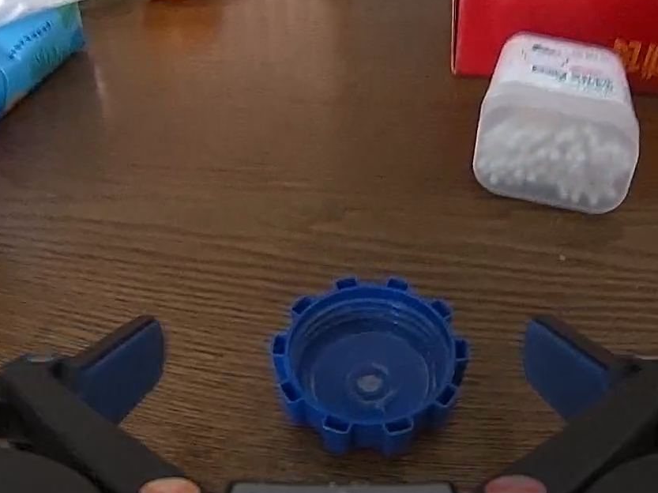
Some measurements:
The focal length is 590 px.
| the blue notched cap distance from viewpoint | 16.4 cm |
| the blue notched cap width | 5.2 cm |
